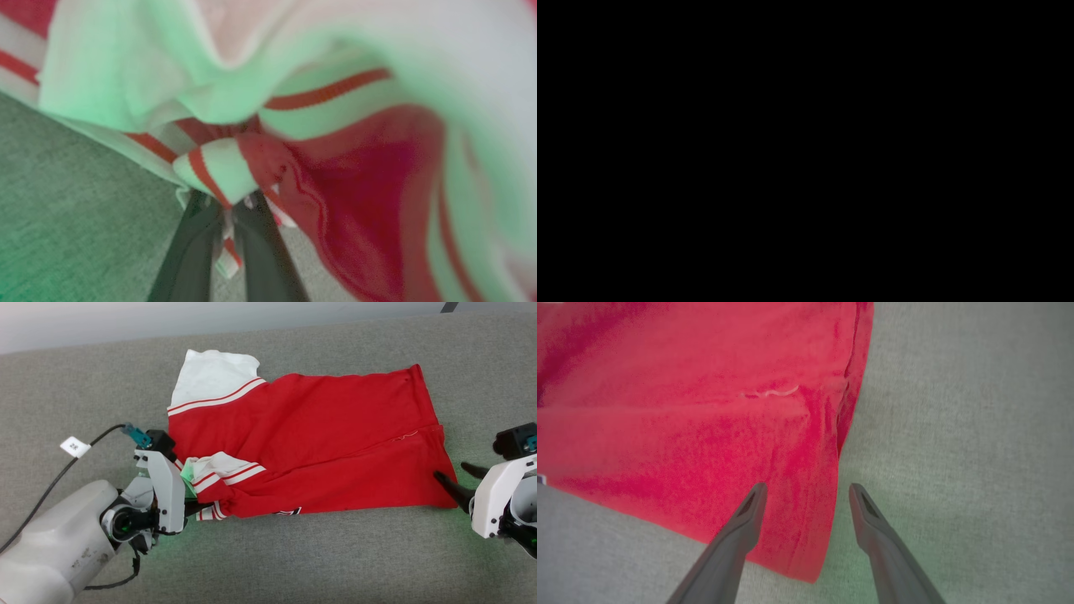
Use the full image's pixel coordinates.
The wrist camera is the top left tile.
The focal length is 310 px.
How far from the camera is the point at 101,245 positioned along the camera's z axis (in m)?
0.087

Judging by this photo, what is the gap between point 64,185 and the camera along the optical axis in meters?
0.078

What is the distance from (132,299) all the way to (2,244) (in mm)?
41

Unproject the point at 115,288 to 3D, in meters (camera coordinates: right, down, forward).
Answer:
(-0.046, 0.042, 0.093)

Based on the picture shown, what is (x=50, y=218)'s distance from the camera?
0.256ft

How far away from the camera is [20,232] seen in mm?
75

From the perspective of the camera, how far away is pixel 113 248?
89mm

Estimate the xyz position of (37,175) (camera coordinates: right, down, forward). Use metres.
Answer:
(-0.060, 0.007, 0.074)

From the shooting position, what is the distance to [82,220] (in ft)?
0.272

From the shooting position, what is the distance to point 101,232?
8.6 cm

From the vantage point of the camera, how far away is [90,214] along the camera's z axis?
0.275 feet
